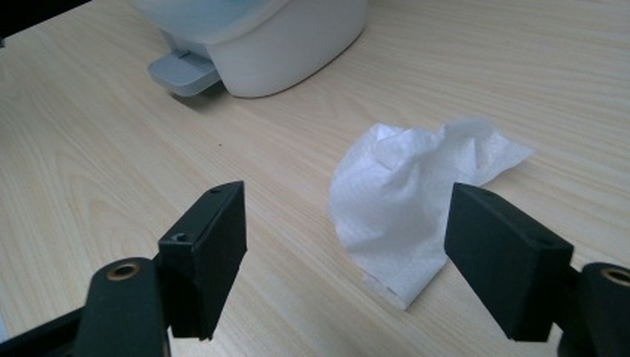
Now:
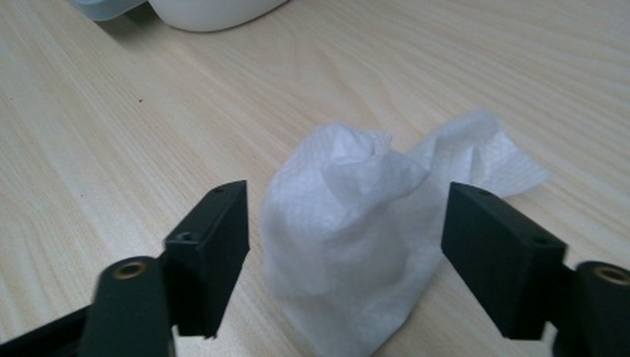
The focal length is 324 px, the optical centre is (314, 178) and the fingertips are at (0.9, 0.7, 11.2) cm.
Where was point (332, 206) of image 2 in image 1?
[382, 171]
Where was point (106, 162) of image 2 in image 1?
[200, 188]
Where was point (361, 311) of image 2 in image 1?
[411, 252]
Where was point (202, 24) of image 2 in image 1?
[261, 90]
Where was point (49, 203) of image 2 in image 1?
[162, 218]
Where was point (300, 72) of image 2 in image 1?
[337, 112]
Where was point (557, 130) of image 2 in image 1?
[538, 127]
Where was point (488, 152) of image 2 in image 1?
[488, 147]
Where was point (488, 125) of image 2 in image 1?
[483, 126]
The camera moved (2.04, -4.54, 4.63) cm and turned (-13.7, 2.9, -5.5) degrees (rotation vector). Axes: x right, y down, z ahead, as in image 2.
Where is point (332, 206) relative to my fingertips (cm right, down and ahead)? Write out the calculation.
Match in image 1: (382, 171)
Lens distortion: small
Corrected for the turn = (382, 171) rotated by (13.7, -2.9, 5.5) degrees = (371, 98)
Disparity in y = 98 - 206 = -108 px
Pixels from centre = 98 - 178 = -80 px
Depth = (focal length × move down - pixels from centre × move ahead) / disparity = (324 × (-4.54) - (-80) × 4.63) / (-108) = (-1470.96 - (-370.4)) / (-108) = -1100.56 / (-108) = 10.2 cm
Right of the camera = (x - centre x) × depth / focal length = (332 - 314) × 10.2 / 324 = 0.6 cm
Down from the camera = (y - centre y) × depth / focal length = (206 - 178) × 10.2 / 324 = 0.9 cm
Offset = (right, down, depth) - fingertips = (0.6, 0.9, 10.2) - (0.9, 0.7, 11.2) = (-0.3, 0.2, -1.0) cm
Would closing now pinch that exact spot? yes
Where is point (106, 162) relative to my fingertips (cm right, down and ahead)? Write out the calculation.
Match in image 1: (200, 188)
Lens distortion: small
Corrected for the turn = (200, 188) rotated by (13.7, -2.9, 5.5) degrees = (181, 97)
Disparity in x = 181 - 106 = 75 px
Pixels from centre = 181 - 314 = -133 px
Depth = (focal length × move right - pixels from centre × move ahead) / disparity = (324 × 2.04 - (-133) × 4.63) / 75 = (660.96 - (-615.79)) / 75 = 1276.75 / 75 = 17.0 cm
Right of the camera = (x - centre x) × depth / focal length = (106 - 314) × 17.0 / 324 = -10.9 cm
Down from the camera = (y - centre y) × depth / focal length = (162 - 178) × 17.0 / 324 = -0.8 cm
Offset = (right, down, depth) - fingertips = (-10.9, -0.8, 17.0) - (0.9, 0.7, 11.2) = (-11.8, -1.5, 5.8) cm
Would closing now pinch that exact spot? no
